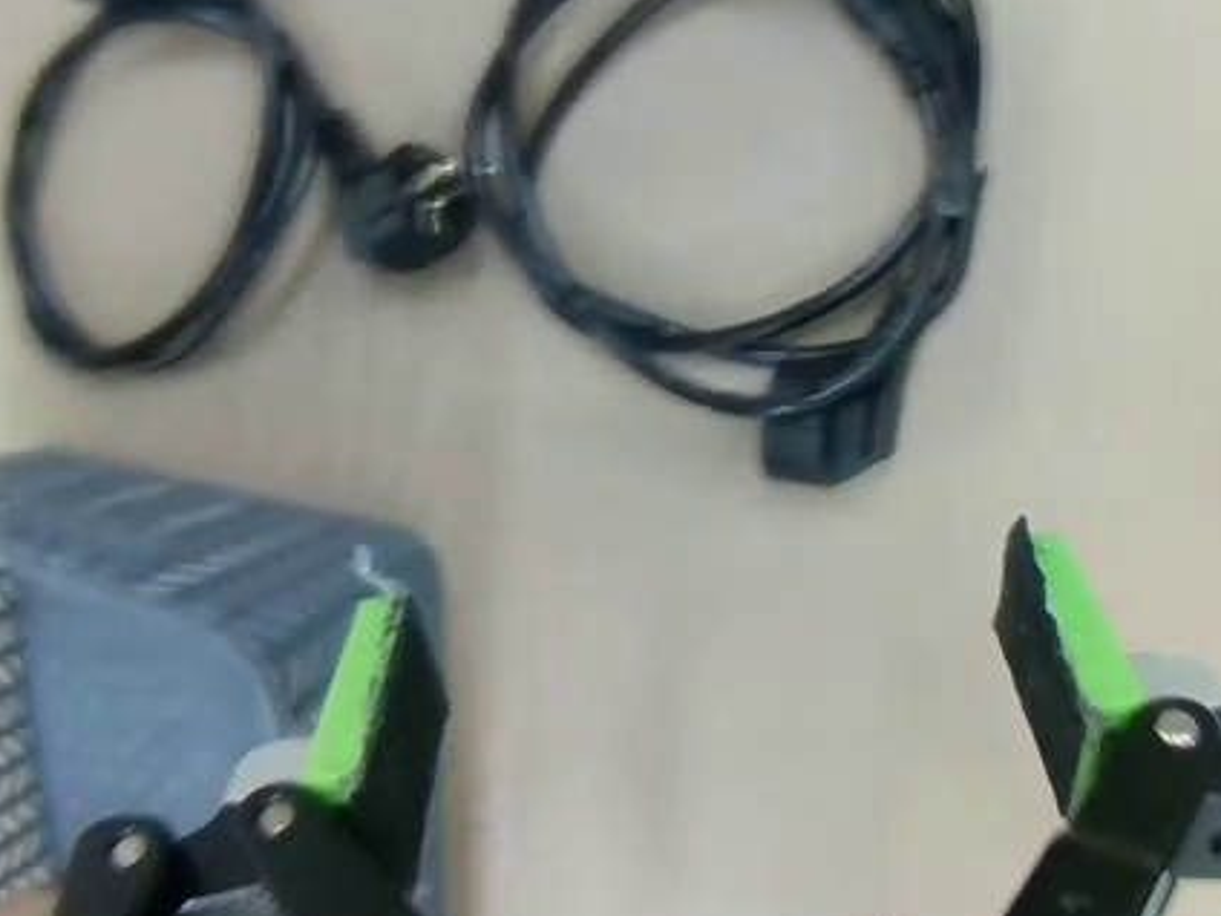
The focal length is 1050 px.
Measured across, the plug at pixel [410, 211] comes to 0.04 meters.
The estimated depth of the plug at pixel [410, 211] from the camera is 0.30 meters.
